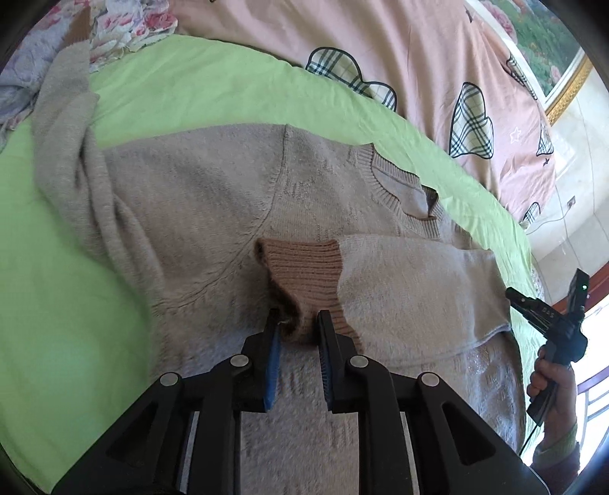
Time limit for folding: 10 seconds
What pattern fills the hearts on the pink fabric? The hearts are filled with a plaid check pattern.
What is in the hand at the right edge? It is a black hand-held gripper.
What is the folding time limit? The folding time limit is 10 seconds.
What depth does the camera see the beige sweater near (x=198, y=190) at (inches)? From where the picture was taken, the beige sweater near (x=198, y=190) is about 5.9 inches away.
Depth of pixel (x=192, y=364) from the viewer (inches)? The camera is separated from pixel (x=192, y=364) by 3.8 inches.
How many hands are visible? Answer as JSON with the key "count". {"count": 1}
Give me the depth of the brown cuff near (x=305, y=274). Give it in inches. The camera is separated from the brown cuff near (x=305, y=274) by 5.4 inches.
Is the camera more than 9 inches away from pixel (x=132, y=275)? No.
